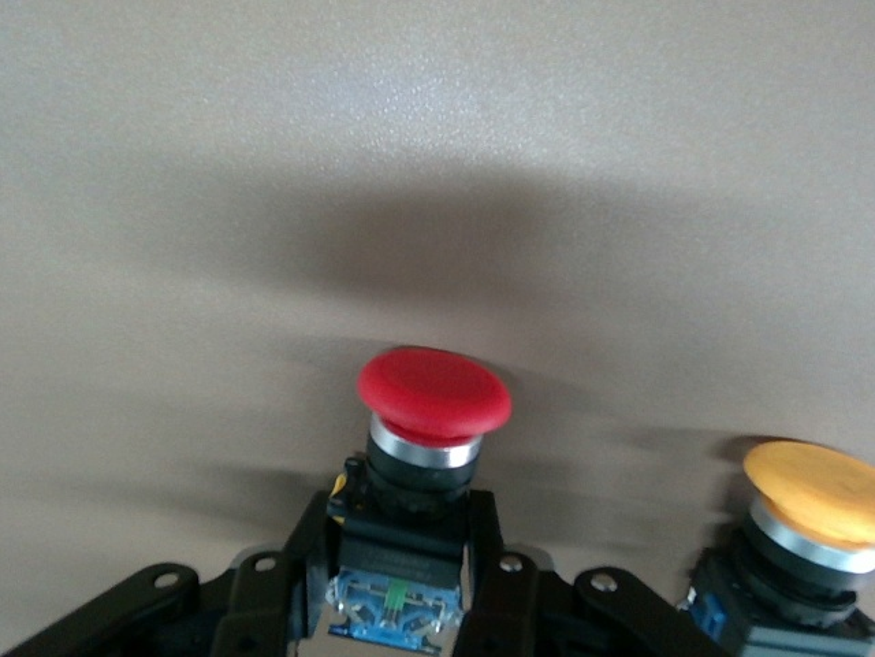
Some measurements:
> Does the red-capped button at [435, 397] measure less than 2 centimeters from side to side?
Nope.
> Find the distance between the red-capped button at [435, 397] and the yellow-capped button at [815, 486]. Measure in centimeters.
9.8 centimeters.
